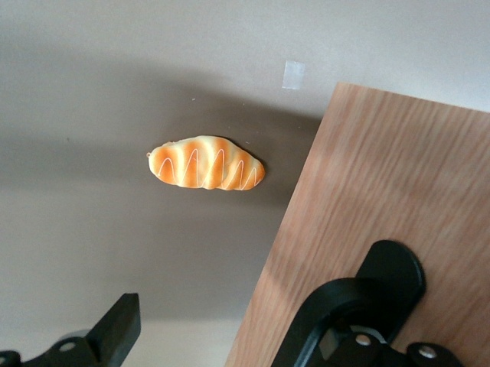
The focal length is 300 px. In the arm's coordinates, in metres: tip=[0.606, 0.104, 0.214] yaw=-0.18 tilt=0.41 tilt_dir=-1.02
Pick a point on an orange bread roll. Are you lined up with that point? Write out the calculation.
Orange bread roll: at (207, 163)
Where the gripper would land: (188, 165)
Error right in the image ≈ 0.020 m
Error up in the image ≈ 0.000 m
Image right, in the arm's axes = (cos(yaw), sin(yaw)) = (cos(-0.18), sin(-0.18)) = (0.984, -0.179)
Image up, in the arm's axes = (-sin(yaw), cos(yaw)) = (0.179, 0.984)
Move = error right × image right + error up × image up = 0.020 × (0.984, -0.179) + 0.000 × (0.179, 0.984) = (0.020, -0.004) m
Goal = tip + move = (0.606, 0.104) + (0.020, -0.004) = (0.626, 0.100) m
Length of the move = √(0.020² + (-0.004)²) = 0.02040 m
Lined up (within 0.02 m)? 0.02040 ≥ 0.02, so no
